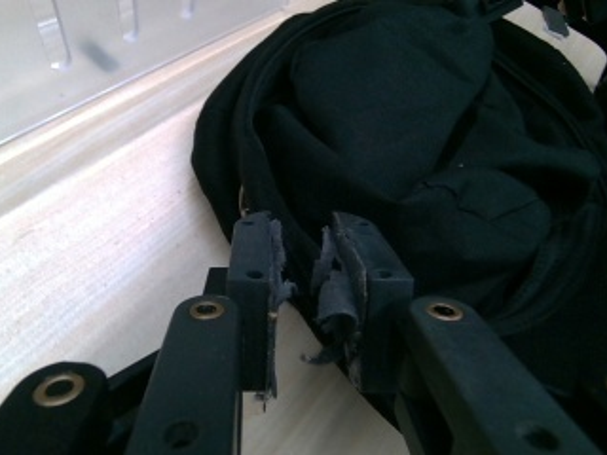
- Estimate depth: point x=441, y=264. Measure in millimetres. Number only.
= 164
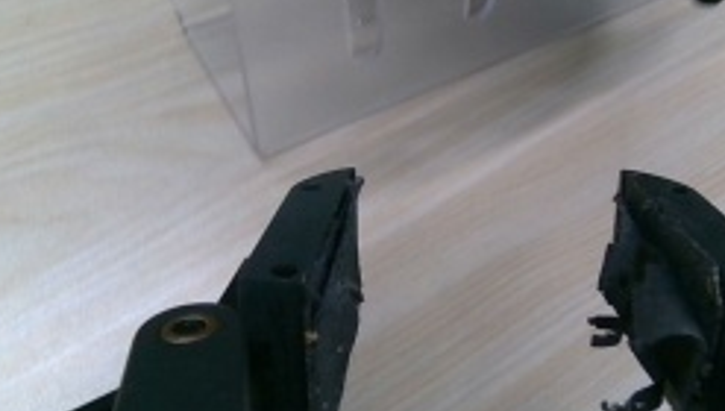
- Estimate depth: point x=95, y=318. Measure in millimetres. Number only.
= 171
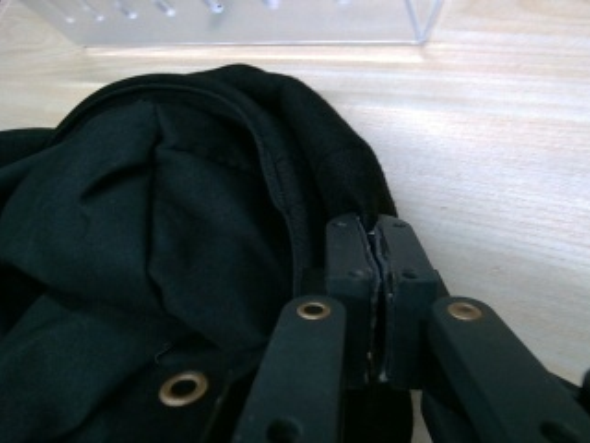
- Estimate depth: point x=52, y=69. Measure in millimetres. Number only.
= 361
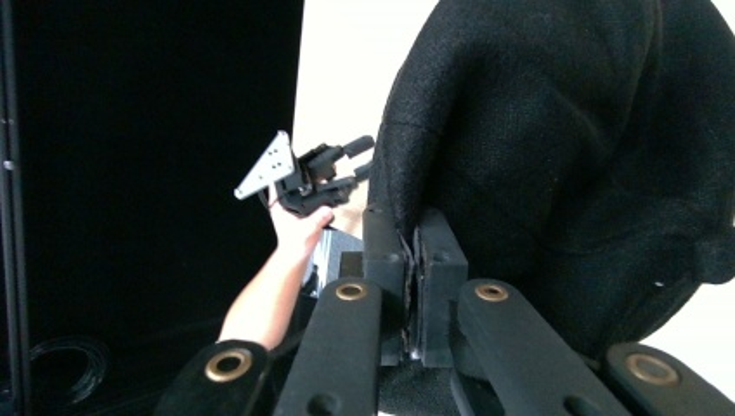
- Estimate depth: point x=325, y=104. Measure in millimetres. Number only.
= 639
